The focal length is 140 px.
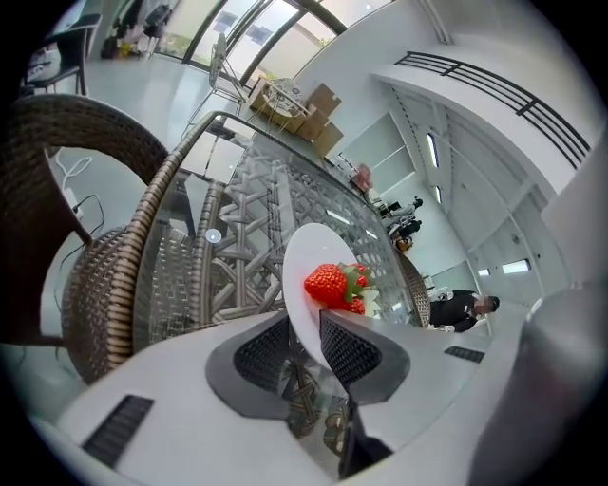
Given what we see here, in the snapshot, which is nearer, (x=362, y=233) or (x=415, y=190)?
(x=362, y=233)

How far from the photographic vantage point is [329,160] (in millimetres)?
3939

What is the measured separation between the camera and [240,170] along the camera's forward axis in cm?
16.3

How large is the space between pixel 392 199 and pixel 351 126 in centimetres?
340.7

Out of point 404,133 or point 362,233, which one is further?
point 404,133

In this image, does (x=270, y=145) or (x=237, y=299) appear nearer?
(x=237, y=299)

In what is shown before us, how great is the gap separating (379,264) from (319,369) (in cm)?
28.7

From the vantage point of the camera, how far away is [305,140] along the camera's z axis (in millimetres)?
2850

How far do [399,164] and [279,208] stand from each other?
6.092m

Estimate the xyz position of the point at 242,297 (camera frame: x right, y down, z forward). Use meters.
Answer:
(-0.048, 0.043, 0.101)

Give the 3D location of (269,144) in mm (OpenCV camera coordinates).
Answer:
(-68, -185, 239)

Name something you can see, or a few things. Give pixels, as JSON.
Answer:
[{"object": "plate", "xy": [309, 262]}]

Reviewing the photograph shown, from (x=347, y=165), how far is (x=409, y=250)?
3.888m

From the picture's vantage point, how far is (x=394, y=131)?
128.69 inches

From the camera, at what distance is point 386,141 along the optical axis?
3585mm

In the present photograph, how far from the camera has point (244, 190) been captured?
154 mm

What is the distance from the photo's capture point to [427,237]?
14.199 ft

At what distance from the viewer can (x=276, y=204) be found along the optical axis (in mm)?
182
